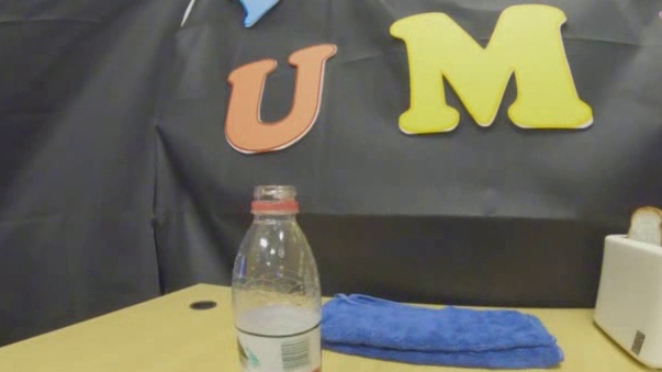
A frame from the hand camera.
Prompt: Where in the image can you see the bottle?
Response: [277, 313]

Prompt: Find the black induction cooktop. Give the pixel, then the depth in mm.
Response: No black induction cooktop visible.

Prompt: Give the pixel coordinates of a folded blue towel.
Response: [440, 330]

